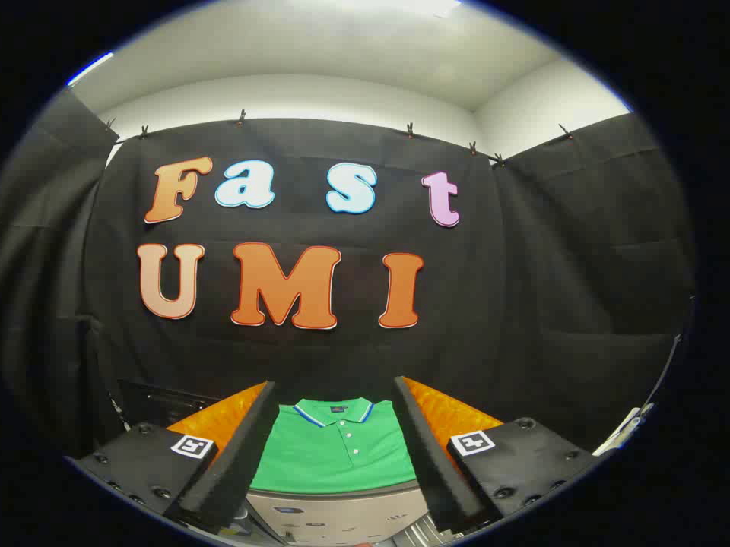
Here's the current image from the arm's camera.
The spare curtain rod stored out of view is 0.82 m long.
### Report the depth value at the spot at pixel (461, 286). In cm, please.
I'd say 104.0 centimeters.

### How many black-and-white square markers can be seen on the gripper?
Two markers.

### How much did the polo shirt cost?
Can't tell from the photo.

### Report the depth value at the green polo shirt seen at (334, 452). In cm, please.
The camera is 32.7 centimeters from the green polo shirt seen at (334, 452).

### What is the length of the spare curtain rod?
The spare curtain rod is 0.82 m long.

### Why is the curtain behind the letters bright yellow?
The curtain behind the letters is actually black, not yellow.

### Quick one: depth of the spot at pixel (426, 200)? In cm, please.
About 103.3 centimeters.

